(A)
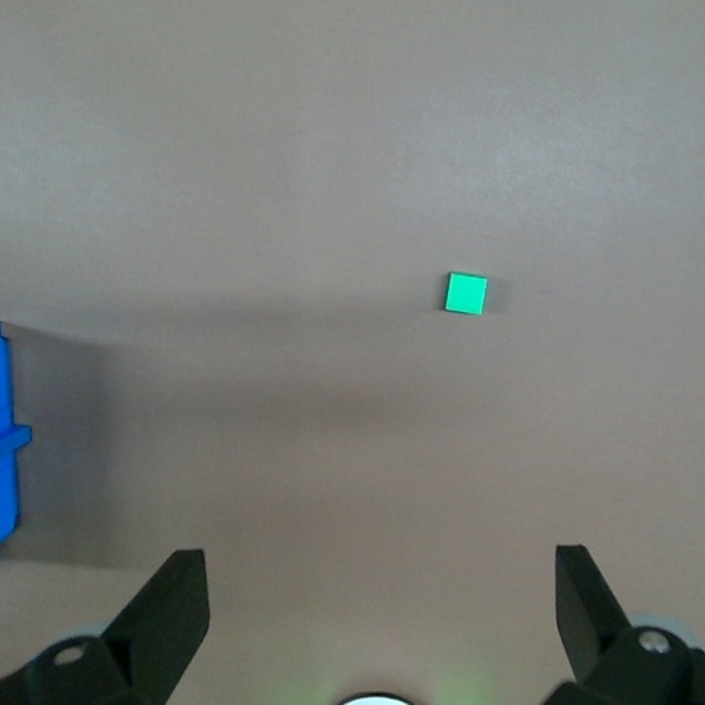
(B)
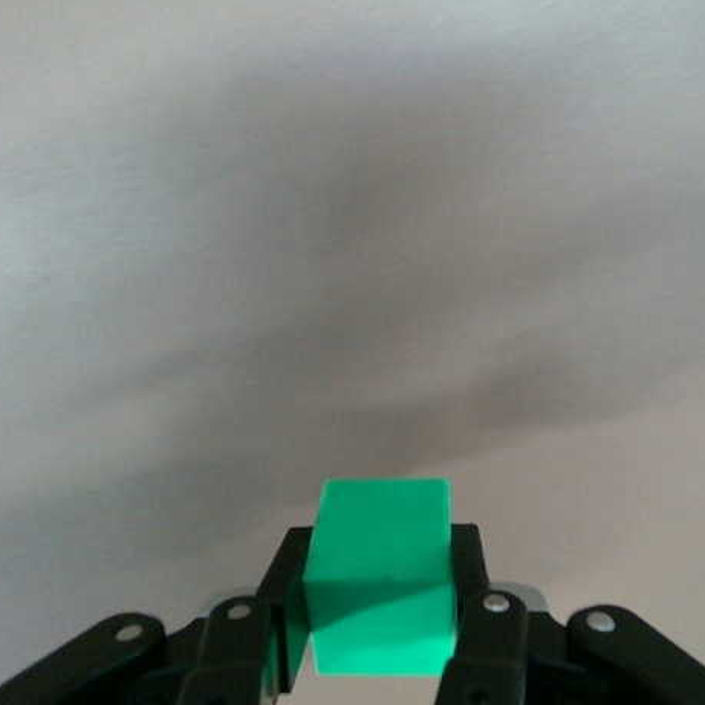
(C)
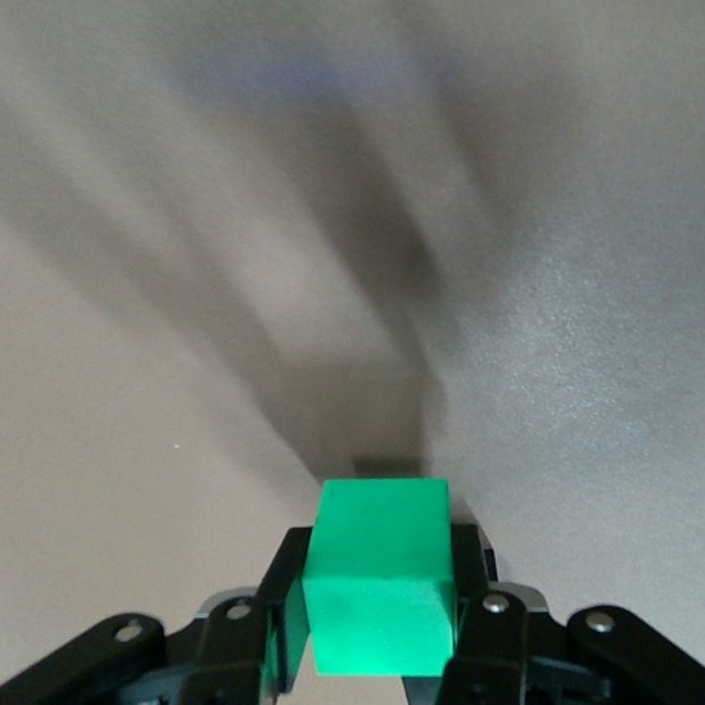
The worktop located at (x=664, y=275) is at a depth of 15cm.
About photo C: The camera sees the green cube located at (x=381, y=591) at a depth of 14cm.
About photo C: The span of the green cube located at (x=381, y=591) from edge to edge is 3cm.
